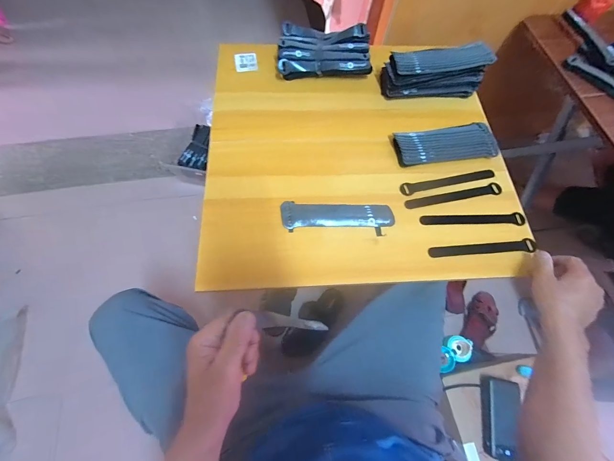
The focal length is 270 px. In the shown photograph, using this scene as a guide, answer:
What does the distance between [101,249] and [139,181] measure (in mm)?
283

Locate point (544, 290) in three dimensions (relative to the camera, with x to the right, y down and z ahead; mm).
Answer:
(358, 90, 412)

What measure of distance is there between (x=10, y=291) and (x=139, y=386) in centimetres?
80.5

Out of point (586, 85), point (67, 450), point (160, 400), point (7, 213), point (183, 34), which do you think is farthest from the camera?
point (183, 34)

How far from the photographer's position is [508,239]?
49.8 cm

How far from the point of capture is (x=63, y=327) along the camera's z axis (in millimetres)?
896

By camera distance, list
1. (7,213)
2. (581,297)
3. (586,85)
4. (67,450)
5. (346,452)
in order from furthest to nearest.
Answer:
(7,213)
(67,450)
(586,85)
(581,297)
(346,452)

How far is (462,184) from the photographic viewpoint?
0.54 meters

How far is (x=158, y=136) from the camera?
1160 millimetres

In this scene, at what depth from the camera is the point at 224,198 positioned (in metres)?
0.48

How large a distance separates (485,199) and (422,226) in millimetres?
147

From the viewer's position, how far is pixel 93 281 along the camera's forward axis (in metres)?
0.97

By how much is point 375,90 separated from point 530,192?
636 mm

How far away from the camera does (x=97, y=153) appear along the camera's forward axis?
3.683 ft

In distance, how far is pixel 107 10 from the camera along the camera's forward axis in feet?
6.17

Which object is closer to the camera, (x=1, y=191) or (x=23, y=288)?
(x=23, y=288)

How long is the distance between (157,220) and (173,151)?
0.29 metres

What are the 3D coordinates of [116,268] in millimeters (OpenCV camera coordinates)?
(-707, 139, 1015)

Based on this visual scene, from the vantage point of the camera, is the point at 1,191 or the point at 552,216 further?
the point at 1,191

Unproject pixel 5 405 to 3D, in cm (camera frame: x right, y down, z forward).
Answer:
(-82.4, 47.9, 74.9)

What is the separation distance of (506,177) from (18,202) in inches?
60.33

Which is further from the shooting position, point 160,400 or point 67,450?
point 67,450

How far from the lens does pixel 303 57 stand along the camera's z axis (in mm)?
590
